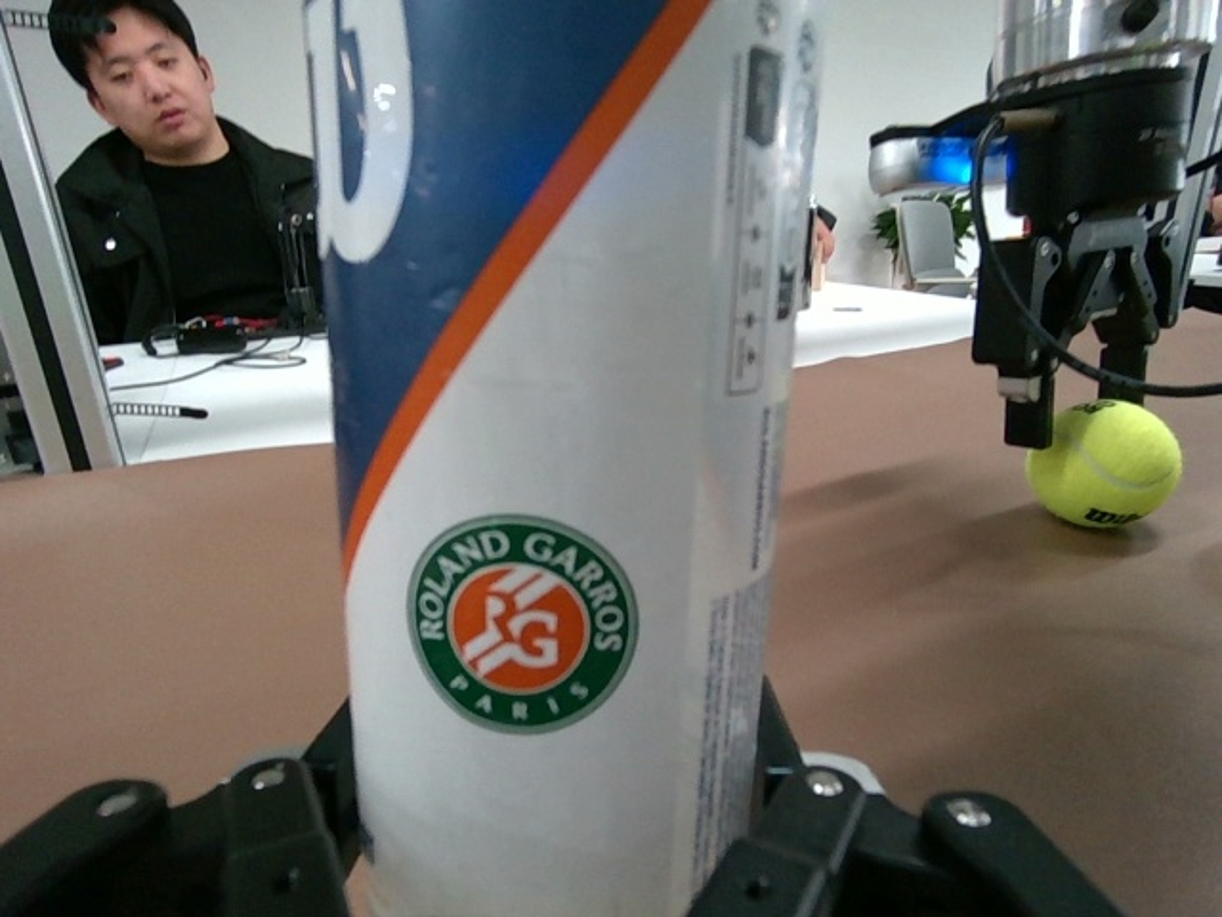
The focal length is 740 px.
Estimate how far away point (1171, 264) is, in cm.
37.2
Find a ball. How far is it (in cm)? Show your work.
Pixel: (1104, 465)
Opposite edges: (1065, 521), (1146, 410)
Span in pixels = sqrt((1146 - 1065)^2 + (521 - 410)^2) = 137 px
Real span ≈ 6.7 cm
Distance from the camera = focal length * real span / span in pixels = 740 * 6.7 / 137 = 36.2 cm
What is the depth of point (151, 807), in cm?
9.8
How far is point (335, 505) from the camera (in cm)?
44.9
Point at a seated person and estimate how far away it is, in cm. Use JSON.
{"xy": [163, 172], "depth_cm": 130.9}
